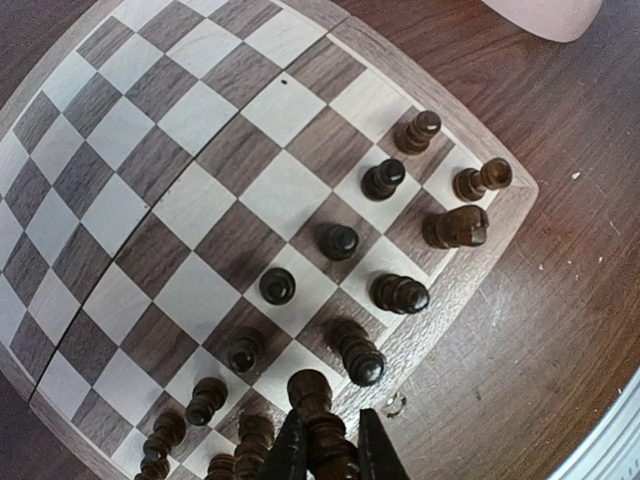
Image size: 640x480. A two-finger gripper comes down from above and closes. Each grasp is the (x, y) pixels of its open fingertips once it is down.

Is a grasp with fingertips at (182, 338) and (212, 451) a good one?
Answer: No

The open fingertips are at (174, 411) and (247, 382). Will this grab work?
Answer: Yes

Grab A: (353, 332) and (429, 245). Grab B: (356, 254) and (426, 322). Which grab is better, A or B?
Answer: B

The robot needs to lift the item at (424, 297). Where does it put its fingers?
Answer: [[356, 266], [423, 316]]

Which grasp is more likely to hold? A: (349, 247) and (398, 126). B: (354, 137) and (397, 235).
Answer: B

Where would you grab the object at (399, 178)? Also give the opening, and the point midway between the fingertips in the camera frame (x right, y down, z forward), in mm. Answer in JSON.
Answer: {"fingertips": [[348, 155], [407, 217]], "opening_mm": 37, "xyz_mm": [21, -28, 144]}

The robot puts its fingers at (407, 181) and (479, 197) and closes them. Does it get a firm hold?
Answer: No

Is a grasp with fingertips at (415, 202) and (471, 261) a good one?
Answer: Yes

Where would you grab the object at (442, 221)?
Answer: [[394, 200], [491, 258]]

